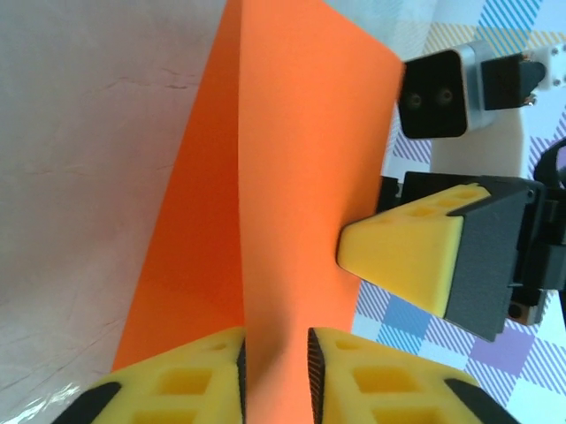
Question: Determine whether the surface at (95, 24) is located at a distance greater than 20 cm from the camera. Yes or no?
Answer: No

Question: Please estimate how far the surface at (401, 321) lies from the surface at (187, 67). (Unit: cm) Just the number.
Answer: 71.9

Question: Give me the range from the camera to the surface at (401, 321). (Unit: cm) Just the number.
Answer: 71.6

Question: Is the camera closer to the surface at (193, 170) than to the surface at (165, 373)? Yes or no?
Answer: No

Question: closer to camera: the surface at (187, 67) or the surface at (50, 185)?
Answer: surface at (50, 185)

